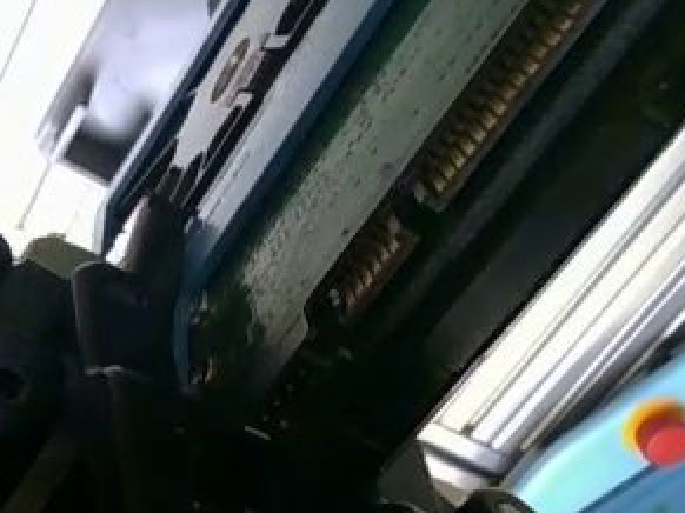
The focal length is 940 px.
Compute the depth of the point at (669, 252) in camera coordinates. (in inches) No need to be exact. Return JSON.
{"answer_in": 21}

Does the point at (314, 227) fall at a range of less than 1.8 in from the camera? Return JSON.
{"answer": false}

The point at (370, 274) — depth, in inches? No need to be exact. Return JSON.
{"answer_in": 4}

